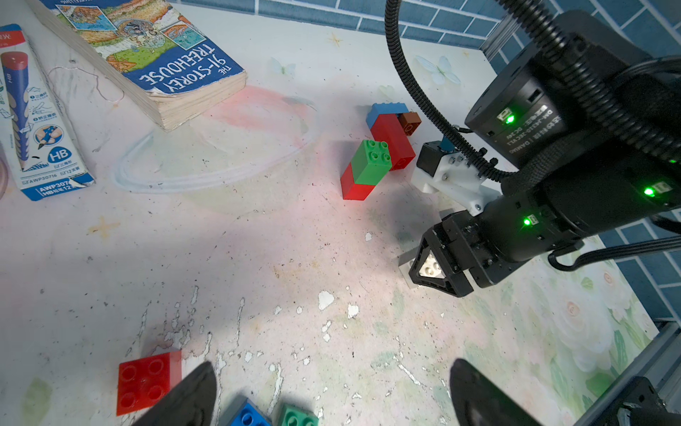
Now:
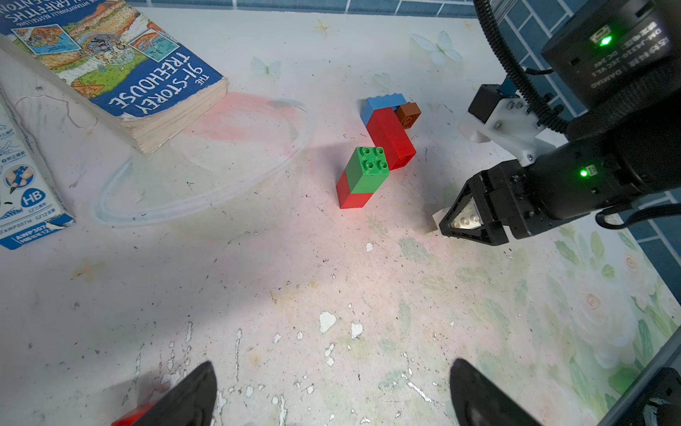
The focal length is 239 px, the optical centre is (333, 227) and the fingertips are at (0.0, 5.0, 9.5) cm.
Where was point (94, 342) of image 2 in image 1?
[104, 294]
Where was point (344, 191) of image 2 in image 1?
[348, 184]
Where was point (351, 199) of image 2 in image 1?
[354, 190]
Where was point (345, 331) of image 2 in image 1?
[342, 310]
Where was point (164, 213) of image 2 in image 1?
[179, 185]
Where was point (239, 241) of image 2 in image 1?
[248, 218]
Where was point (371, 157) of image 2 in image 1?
[376, 149]
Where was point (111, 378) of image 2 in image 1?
[117, 330]
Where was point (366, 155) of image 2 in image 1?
[372, 147]
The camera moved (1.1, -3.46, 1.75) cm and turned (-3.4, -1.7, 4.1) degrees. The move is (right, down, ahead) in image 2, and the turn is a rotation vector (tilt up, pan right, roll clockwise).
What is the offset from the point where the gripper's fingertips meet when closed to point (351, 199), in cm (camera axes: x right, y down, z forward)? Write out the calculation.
In image 1: (354, 190)
Lens distortion: small
With the camera's turn undone = (354, 190) rotated by (3.4, 1.7, -4.1) degrees = (358, 174)
Parallax in y = 174 - 199 = -25 px
Pixels from centre = 174 - 227 = -53 px
Depth = (focal length * move down - pixels from centre * move ahead) / parallax = (239 * (-3.46) - (-53) * 1.75) / (-25) = (-826.94 - (-92.75)) / (-25) = -734.19 / (-25) = 29.4 cm
Right of the camera ≈ 2.2 cm
Down from the camera ≈ -3.2 cm
Offset = (right, down, depth) - fingertips = (2.2, -3.2, 29.4) - (0.0, 5.0, 9.5) = (2.2, -8.2, 19.9) cm
Between the fingers? no
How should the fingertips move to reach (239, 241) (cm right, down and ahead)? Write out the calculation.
In image 1: (248, 218)
Lens distortion: small
With the camera's turn undone = (248, 218) rotated by (3.4, 1.7, -4.1) degrees = (255, 210)
Parallax in y = 210 - 241 = -31 px
Pixels from centre = 210 - 227 = -17 px
Depth = (focal length * move down - pixels from centre * move ahead) / parallax = (239 * (-3.46) - (-17) * 1.75) / (-31) = (-826.94 - (-29.75)) / (-31) = -797.19 / (-31) = 25.7 cm
Right of the camera ≈ -10.0 cm
Down from the camera ≈ 1.4 cm
Offset = (right, down, depth) - fingertips = (-10.0, 1.4, 25.7) - (0.0, 5.0, 9.5) = (-10.0, -3.6, 16.2) cm
Between the fingers? no
